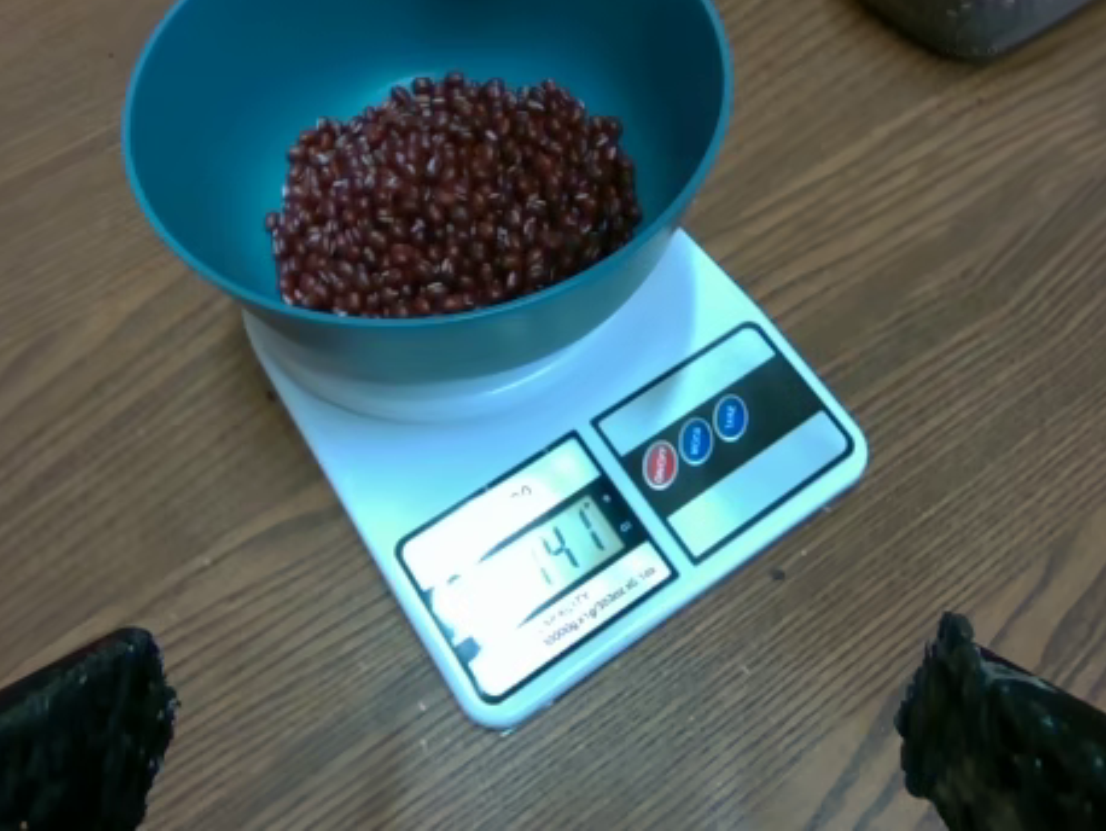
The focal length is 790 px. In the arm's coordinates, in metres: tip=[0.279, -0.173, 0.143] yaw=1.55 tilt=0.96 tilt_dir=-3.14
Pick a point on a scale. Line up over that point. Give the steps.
Scale: at (633, 457)
Going straight down, the gripper lands at: (570, 765)
Gap right in the picture ≈ 0.021 m
Gap up in the picture ≈ 0.087 m
Picture right, in the arm's axes = (cos(yaw), sin(yaw)) = (cos(1.55), sin(1.55)) = (0.021, 1.000)
Picture up, in the arm's axes = (-sin(yaw), cos(yaw)) = (-1.000, 0.021)
Move = gap right · picture right + gap up · picture up = 0.021 · (0.021, 1.000) + 0.087 · (-1.000, 0.021) = (-0.087, 0.023) m
Goal = tip + move = (0.279, -0.173) + (-0.087, 0.023) = (0.192, -0.150) m
Length of the move = √((-0.087)² + 0.023²) = 0.090 m
Already lined up (within 0.02 m)? 0.090 ≥ 0.02, so no
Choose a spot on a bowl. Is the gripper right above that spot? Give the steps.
Bowl: at (290, 37)
Going straight down, the gripper lands at: (570, 765)
Gap right in the picture ≈ -0.092 m
Gap up in the picture ≈ 0.217 m
Picture right, in the arm's axes = (cos(yaw), sin(yaw)) = (cos(1.55), sin(1.55)) = (0.021, 1.000)
Picture up, in the arm's axes = (-sin(yaw), cos(yaw)) = (-1.000, 0.021)
Move = gap right · picture right + gap up · picture up = -0.092 · (0.021, 1.000) + 0.217 · (-1.000, 0.021) = (-0.219, -0.087) m
Goal = tip + move = (0.279, -0.173) + (-0.219, -0.087) = (0.060, -0.260) m
Length of the move = √((-0.219)² + (-0.087)²) = 0.236 m
Lined up (within 0.02 m)? 0.236 ≥ 0.02, so no
